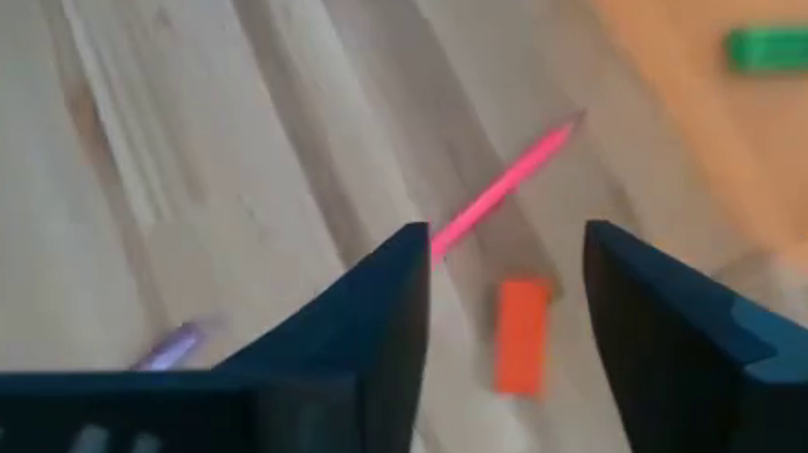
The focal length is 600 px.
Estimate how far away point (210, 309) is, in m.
0.284
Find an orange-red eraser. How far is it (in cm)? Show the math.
Location: (522, 327)
Edge pixels: (517, 392), (525, 279)
Size in the image = √((525 - 517)² + (392 - 279)²) = 113 px
Physical size ≈ 4.8 cm
Distance from the camera = focal length · physical size / size in the image = 600 · 4.8 / 113 = 25.5 cm
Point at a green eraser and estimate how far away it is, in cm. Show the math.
Location: (799, 48)
Edge pixels: (787, 26), (788, 72)
Size in the image = √((788 - 787)² + (72 - 26)²) = 46 px
Physical size ≈ 2.0 cm
Distance from the camera = focal length · physical size / size in the image = 600 · 2.0 / 46 = 26.1 cm
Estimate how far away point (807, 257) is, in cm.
25.5
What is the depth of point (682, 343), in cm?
7.1
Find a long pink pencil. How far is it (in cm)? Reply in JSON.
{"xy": [549, 143], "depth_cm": 27.4}
